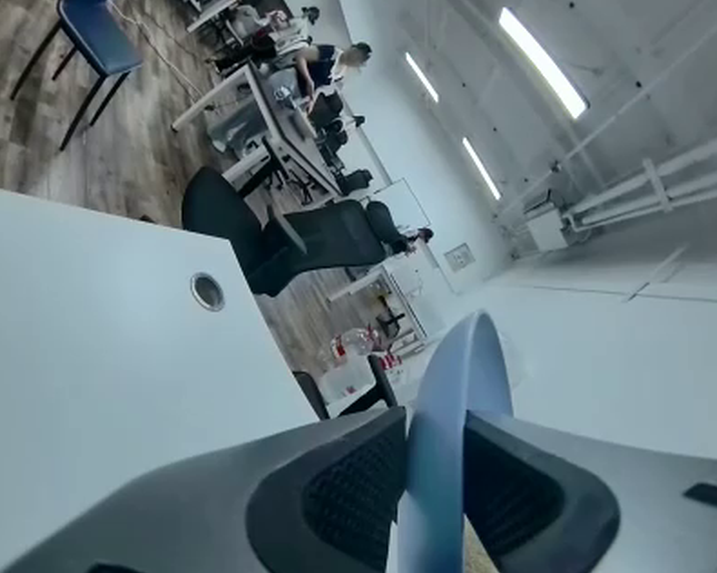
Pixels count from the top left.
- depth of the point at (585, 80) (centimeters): 182
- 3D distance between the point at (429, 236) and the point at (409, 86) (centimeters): 337
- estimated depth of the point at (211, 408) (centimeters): 31
